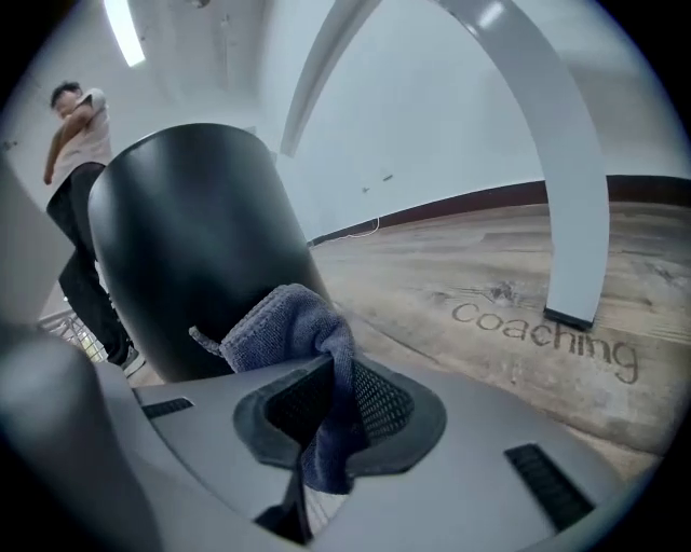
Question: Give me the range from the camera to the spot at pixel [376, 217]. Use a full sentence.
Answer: From where the picture was taken, the spot at pixel [376, 217] is about 1.254 m away.

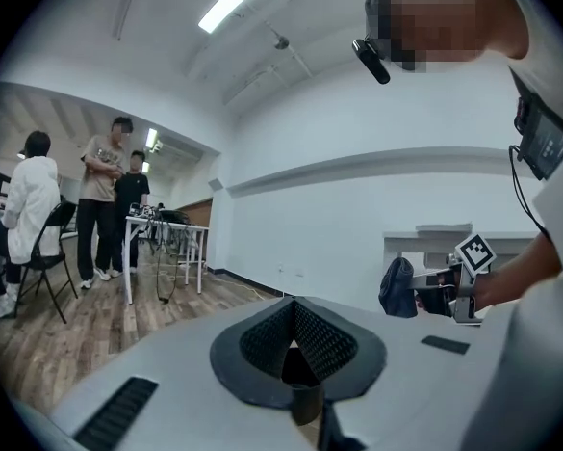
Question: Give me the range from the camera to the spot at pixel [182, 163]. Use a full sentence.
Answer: From where the picture was taken, the spot at pixel [182, 163] is about 4.293 m away.

